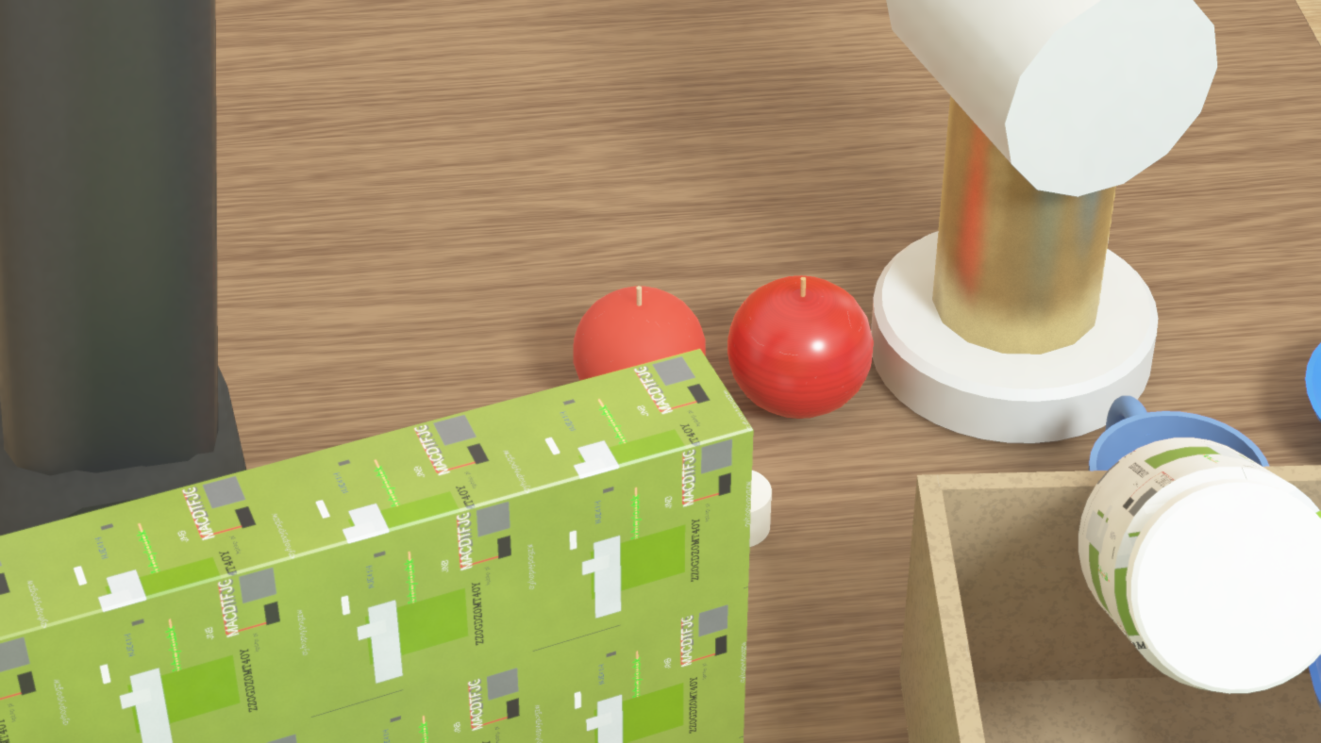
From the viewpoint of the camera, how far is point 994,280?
4.082 feet

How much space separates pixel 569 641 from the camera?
3.321 feet

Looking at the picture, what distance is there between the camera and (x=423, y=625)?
38.38 inches

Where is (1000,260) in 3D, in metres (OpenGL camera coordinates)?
(0.160, 0.052, -1.235)

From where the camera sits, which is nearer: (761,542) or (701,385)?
(701,385)

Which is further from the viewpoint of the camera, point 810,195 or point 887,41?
point 887,41

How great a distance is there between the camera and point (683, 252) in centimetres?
138.5

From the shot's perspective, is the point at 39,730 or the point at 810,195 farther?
the point at 810,195

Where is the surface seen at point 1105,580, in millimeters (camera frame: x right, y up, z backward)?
(170, -80, -1002)

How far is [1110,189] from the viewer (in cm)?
122.7

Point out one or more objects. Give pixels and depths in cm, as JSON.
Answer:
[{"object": "jar", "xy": [1206, 565], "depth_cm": 95.9}]

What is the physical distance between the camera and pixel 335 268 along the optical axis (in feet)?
4.510

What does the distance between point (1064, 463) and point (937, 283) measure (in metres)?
0.108

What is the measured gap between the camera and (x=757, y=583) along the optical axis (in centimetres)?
120.0

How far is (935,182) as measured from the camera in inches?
56.37

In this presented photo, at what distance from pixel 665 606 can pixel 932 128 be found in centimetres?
52.5

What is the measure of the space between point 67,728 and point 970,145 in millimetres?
503

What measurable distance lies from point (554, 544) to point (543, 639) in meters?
0.049
